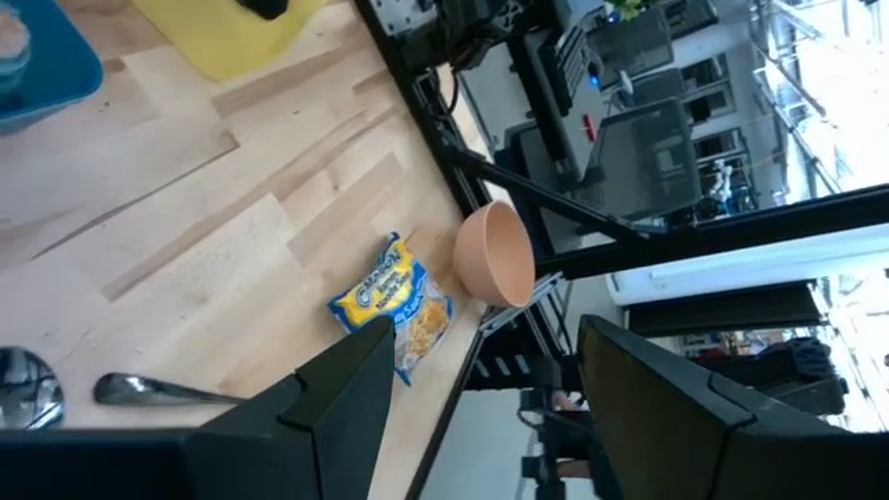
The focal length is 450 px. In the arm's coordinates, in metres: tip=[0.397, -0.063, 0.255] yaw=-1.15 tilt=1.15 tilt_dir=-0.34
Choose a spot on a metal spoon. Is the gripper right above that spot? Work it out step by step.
Metal spoon: at (125, 389)
Where the gripper would land: (63, 387)
Error right in the picture ≈ 0.030 m
Error up in the picture ≈ 0.001 m
Picture right, in the arm's axes = (cos(yaw), sin(yaw)) = (cos(-1.15), sin(-1.15)) = (0.408, -0.913)
Picture up, in the arm's axes = (-sin(yaw), cos(yaw)) = (0.913, 0.408)
Move = error right · picture right + error up · picture up = 0.030 · (0.408, -0.913) + 0.001 · (0.913, 0.408) = (0.013, -0.027) m
New position = tip + move = (0.397, -0.063) + (0.013, -0.027) = (0.410, -0.090) m
Distance to move = √(0.013² + (-0.027)²) = 0.030 m
Lined up (within 0.02 m)? 0.030 ≥ 0.02, so no
